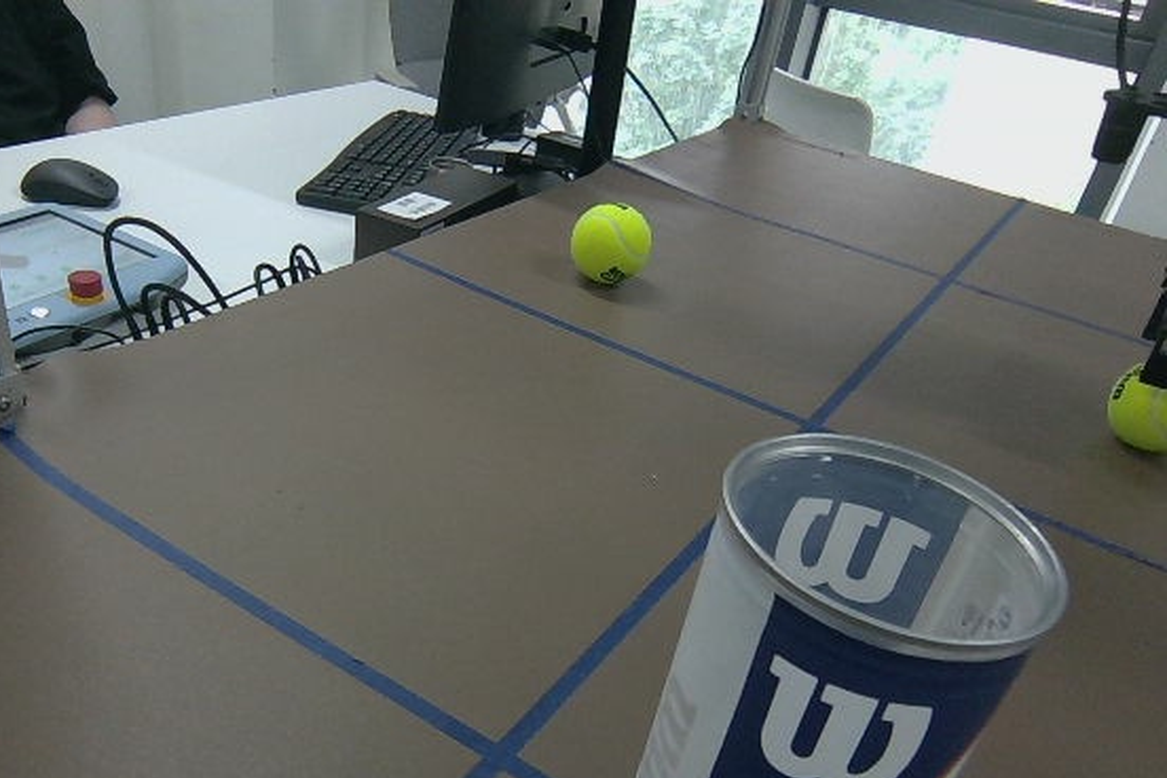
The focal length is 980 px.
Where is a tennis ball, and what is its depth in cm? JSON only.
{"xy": [609, 237], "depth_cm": 82.4}
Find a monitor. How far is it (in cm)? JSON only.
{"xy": [516, 53], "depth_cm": 114.1}
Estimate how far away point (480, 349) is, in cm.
73.1
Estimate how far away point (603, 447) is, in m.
0.641
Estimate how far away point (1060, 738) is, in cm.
47.5
